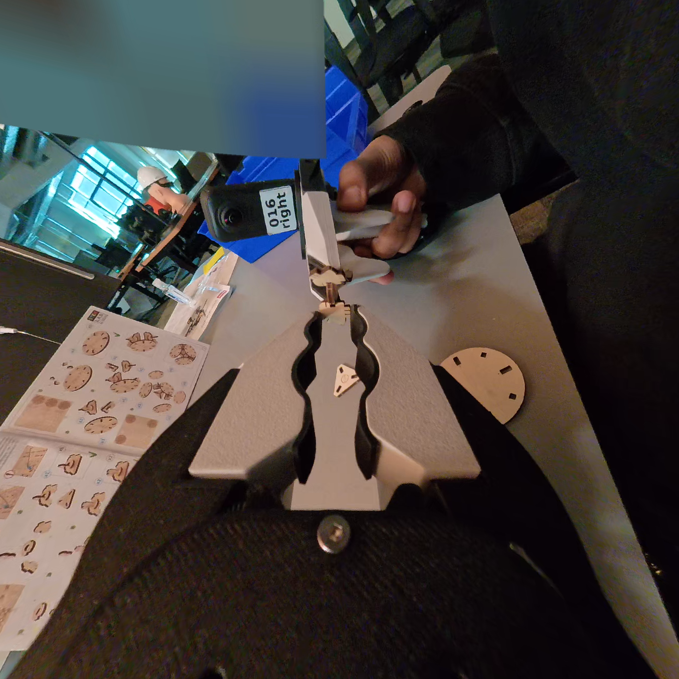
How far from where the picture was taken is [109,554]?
0.166ft

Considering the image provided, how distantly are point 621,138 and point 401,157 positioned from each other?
13.2 cm

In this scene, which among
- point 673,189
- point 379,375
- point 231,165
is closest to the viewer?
point 379,375

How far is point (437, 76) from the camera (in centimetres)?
43.3

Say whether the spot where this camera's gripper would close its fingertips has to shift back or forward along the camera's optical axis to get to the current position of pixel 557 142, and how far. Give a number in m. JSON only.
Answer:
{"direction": "forward", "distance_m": 0.018}

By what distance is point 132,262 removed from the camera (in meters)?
3.007

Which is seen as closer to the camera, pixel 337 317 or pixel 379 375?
pixel 379 375

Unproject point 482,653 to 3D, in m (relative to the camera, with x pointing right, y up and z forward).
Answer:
(0.019, -0.042, 0.038)

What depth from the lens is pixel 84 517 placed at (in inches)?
12.58

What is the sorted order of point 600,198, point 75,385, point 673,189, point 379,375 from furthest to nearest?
point 75,385 → point 600,198 → point 673,189 → point 379,375

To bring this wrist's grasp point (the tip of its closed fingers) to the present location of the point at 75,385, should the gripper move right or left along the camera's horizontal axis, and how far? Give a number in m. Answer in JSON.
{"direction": "left", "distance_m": 0.336}

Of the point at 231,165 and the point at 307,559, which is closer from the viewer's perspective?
the point at 307,559

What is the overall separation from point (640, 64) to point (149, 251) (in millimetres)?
2830

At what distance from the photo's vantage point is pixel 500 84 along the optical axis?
0.206m

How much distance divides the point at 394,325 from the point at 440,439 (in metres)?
0.172

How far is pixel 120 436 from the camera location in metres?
0.362

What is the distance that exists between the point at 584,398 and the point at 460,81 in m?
0.239

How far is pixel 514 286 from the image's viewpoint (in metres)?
0.187

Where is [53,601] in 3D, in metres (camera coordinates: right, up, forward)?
(-0.289, -0.264, 0.287)

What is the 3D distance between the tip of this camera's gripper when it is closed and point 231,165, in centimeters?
245.9

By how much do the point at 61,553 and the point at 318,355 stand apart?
34.7 cm

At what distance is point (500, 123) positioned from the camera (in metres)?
0.209

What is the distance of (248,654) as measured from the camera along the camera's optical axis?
0.038m

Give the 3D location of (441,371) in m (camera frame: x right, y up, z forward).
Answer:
(0.034, -0.010, 0.094)

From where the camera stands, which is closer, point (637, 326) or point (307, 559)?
point (307, 559)

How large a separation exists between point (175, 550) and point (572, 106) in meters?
0.236

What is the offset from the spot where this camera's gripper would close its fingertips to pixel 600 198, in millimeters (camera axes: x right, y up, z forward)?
(146, 65, 7)
